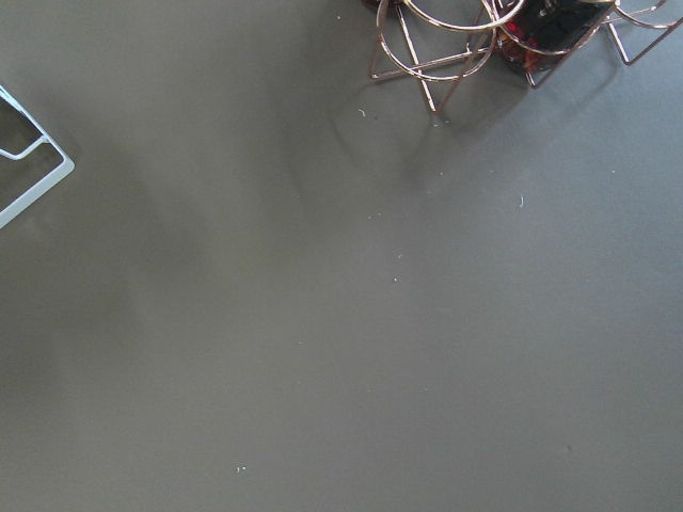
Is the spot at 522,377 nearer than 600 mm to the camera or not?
Yes
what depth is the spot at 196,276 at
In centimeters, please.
Around 36.9 cm
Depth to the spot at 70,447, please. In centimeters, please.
Around 34.4 cm
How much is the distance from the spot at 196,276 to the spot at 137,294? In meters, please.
Around 0.045 m
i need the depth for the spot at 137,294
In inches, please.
Around 14.3 in
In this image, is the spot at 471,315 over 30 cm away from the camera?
Yes
